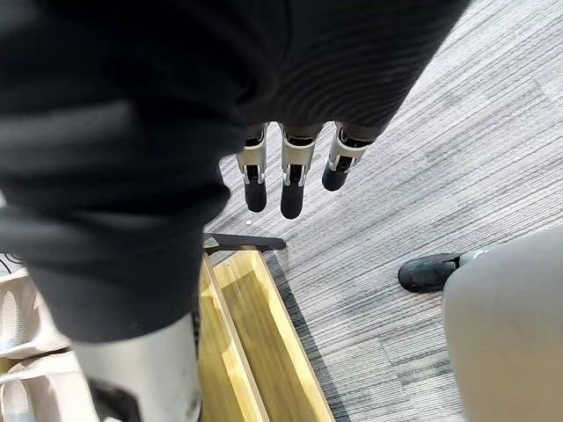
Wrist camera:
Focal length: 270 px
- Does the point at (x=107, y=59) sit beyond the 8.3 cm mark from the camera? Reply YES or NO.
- NO
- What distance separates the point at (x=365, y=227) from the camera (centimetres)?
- Approximately 56.9 cm
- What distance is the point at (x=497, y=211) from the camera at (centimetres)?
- Approximately 46.3 cm
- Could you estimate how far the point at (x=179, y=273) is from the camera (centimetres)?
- Approximately 5.6 cm
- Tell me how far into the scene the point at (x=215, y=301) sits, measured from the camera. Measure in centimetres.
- Approximately 42.7 cm
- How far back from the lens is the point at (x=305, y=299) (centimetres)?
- Approximately 62.9 cm
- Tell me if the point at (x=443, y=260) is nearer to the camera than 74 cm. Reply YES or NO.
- YES
